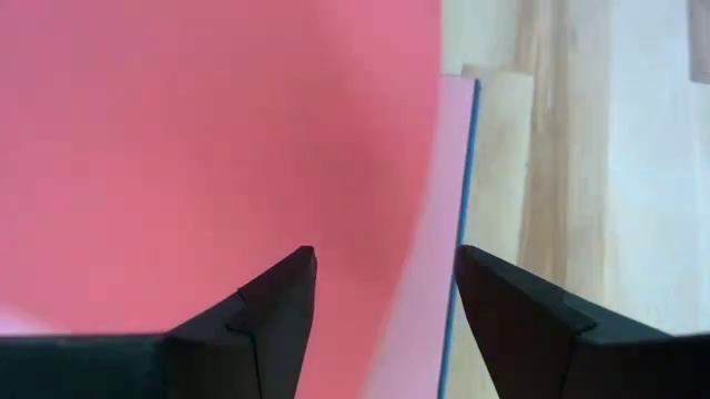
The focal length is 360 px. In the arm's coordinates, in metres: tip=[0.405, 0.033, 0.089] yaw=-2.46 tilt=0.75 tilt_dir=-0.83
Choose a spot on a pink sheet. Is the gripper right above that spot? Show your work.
Pink sheet: at (427, 321)
Spot straight below the gripper: (387, 300)
Offset right in the picture ≈ 0.020 m
Offset up in the picture ≈ -0.011 m
Picture right, in the arm's axes = (cos(yaw), sin(yaw)) = (cos(-2.46), sin(-2.46)) = (-0.777, -0.630)
Picture up, in the arm's axes = (-sin(yaw), cos(yaw)) = (0.630, -0.777)
Move = offset right × picture right + offset up × picture up = 0.020 × (-0.777, -0.630) + (-0.011) × (0.630, -0.777) = (-0.022, -0.004) m
Goal = tip + move = (0.405, 0.033) + (-0.022, -0.004) = (0.383, 0.029) m
Distance to move = √((-0.022)² + (-0.004)²) = 0.022 m
Lined up (within 0.02 m)? 0.022 ≥ 0.02, so no
